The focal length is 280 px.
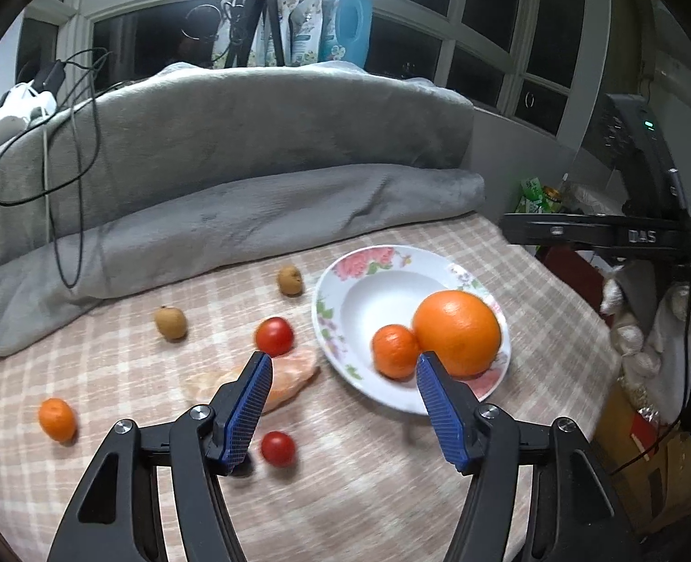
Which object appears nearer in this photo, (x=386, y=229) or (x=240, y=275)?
(x=240, y=275)

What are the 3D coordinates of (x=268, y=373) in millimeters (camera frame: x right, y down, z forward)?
(-31, 38, 107)

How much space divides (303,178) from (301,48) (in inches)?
18.98

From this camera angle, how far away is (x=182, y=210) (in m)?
0.238

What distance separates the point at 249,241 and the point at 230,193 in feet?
0.180

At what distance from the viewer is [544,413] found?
192mm

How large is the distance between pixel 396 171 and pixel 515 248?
0.230 m

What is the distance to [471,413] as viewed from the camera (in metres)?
0.074

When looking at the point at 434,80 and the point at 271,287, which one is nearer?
the point at 271,287

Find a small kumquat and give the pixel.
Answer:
[56, 419]

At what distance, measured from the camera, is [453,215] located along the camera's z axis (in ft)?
1.407

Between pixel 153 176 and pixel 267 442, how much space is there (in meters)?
0.263

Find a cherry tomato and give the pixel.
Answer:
(273, 335)

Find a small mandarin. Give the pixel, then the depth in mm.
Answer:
[395, 350], 190 mm

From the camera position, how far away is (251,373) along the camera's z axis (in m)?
0.095

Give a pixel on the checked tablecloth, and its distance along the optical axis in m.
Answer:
(373,497), 0.143 m

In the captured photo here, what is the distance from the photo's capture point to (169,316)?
0.646 ft

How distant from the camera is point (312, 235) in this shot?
317 mm

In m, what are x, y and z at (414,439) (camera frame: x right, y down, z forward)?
(0.051, 0.114, 0.177)

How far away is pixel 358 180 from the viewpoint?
335mm

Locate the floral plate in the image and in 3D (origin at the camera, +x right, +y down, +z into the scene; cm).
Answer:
(387, 277), at (4.2, -0.4, 28.0)

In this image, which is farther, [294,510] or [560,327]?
[560,327]
